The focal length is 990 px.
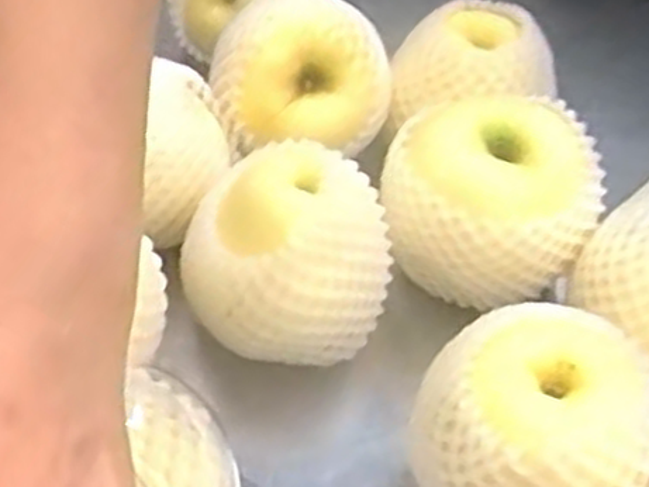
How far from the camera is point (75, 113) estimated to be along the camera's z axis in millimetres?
204

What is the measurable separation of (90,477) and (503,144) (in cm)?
30.7

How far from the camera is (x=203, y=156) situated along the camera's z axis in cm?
49.8

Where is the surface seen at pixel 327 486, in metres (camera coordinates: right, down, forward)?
(0.001, 0.104, 0.431)

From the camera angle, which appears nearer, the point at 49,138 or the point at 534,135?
the point at 49,138

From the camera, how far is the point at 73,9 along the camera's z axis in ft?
0.66

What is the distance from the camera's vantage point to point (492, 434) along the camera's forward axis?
36.3 centimetres

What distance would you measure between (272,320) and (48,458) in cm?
23.6

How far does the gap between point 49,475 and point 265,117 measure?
348 mm

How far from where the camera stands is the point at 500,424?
1.200 ft

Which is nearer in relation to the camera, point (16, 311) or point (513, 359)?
point (16, 311)

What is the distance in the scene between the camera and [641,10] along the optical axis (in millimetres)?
730

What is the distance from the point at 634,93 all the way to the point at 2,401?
0.55 m

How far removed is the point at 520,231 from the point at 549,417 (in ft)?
0.36

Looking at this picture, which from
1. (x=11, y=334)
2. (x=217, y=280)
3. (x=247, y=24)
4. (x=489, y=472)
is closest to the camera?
(x=11, y=334)

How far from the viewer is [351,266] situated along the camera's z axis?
433 mm

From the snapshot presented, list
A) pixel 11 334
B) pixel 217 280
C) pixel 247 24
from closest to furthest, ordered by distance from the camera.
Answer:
pixel 11 334, pixel 217 280, pixel 247 24

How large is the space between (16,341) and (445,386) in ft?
0.74

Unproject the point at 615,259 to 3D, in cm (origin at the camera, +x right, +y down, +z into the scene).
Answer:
(12.6, 0.7, 44.4)

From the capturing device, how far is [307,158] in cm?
44.3

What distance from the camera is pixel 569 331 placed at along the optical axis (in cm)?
39.1

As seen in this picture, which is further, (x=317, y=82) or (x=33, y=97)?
(x=317, y=82)

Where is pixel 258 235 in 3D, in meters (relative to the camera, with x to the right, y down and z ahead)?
(-0.029, -0.003, 0.433)
